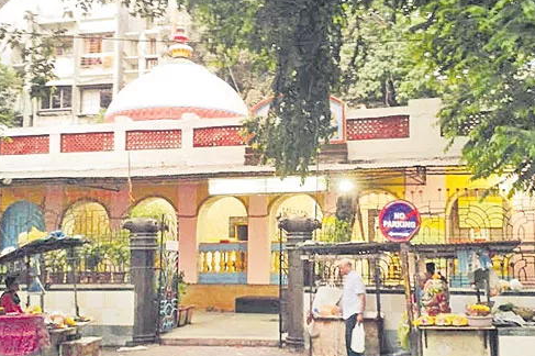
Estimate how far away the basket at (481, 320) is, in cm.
969.5
